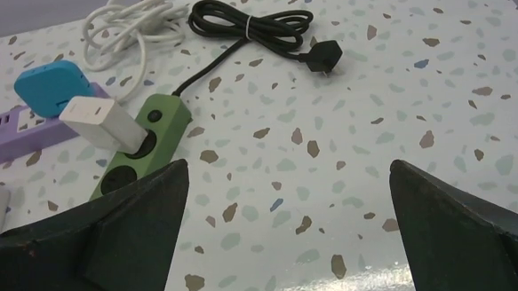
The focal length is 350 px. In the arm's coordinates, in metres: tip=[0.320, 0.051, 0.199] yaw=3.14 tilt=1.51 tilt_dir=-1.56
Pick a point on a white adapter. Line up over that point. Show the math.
White adapter: pixel (100, 122)
Spot straight below the gripper: (326, 274)
Gap right in the picture ≈ -0.186 m
Gap up in the picture ≈ 0.112 m
Picture right, in the arm's axes = (cos(yaw), sin(yaw)) = (cos(3.14), sin(3.14)) = (-1.000, 0.002)
Picture up, in the arm's axes = (-sin(yaw), cos(yaw)) = (-0.002, -1.000)
Move = gap right · picture right + gap up · picture up = -0.186 · (-1.000, 0.002) + 0.112 · (-0.002, -1.000) = (0.186, -0.112) m
New position = tip + move = (0.320, 0.051) + (0.186, -0.112) = (0.506, -0.061) m
Distance to move = √(0.186² + (-0.112)²) = 0.217 m
Already lined up (within 0.02 m)? 0.217 ≥ 0.02, so no
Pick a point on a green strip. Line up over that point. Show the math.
Green strip: pixel (143, 143)
Spot straight below the gripper: (326, 274)
Gap right in the picture ≈ -0.178 m
Gap up in the picture ≈ 0.126 m
Picture right, in the arm's axes = (cos(yaw), sin(yaw)) = (cos(3.14), sin(3.14)) = (-1.000, 0.002)
Picture up, in the arm's axes = (-sin(yaw), cos(yaw)) = (-0.002, -1.000)
Move = gap right · picture right + gap up · picture up = -0.178 · (-1.000, 0.002) + 0.126 · (-0.002, -1.000) = (0.178, -0.126) m
New position = tip + move = (0.320, 0.051) + (0.178, -0.126) = (0.498, -0.075) m
Distance to move = √(0.178² + (-0.126)²) = 0.218 m
Already lined up (within 0.02 m)? 0.218 ≥ 0.02, so no
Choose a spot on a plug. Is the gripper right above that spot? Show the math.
Plug: pixel (322, 55)
Spot straight below the gripper: (326, 274)
Gap right in the picture ≈ 0.012 m
Gap up in the picture ≈ 0.218 m
Picture right, in the arm's axes = (cos(yaw), sin(yaw)) = (cos(3.14), sin(3.14)) = (-1.000, 0.002)
Picture up, in the arm's axes = (-sin(yaw), cos(yaw)) = (-0.002, -1.000)
Move = gap right · picture right + gap up · picture up = 0.012 · (-1.000, 0.002) + 0.218 · (-0.002, -1.000) = (-0.012, -0.218) m
New position = tip + move = (0.320, 0.051) + (-0.012, -0.218) = (0.308, -0.167) m
Distance to move = √((-0.012)² + (-0.218)²) = 0.218 m
Lined up (within 0.02 m)? 0.218 ≥ 0.02, so no
